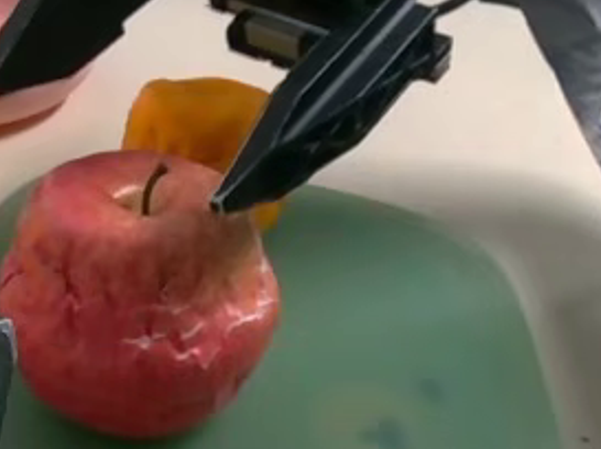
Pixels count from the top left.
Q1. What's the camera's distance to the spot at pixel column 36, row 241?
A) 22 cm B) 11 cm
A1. A

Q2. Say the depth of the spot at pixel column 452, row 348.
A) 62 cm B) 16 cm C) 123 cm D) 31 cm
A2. D

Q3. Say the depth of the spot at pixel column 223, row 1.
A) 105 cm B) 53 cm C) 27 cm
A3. C

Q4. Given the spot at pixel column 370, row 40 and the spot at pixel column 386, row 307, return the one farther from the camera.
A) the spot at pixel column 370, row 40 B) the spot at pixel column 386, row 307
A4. B

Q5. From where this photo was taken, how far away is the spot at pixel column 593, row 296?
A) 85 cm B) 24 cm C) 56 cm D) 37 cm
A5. D

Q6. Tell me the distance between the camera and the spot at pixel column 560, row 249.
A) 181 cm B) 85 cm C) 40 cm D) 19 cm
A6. C

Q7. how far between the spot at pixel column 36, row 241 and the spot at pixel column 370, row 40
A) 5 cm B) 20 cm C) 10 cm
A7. C

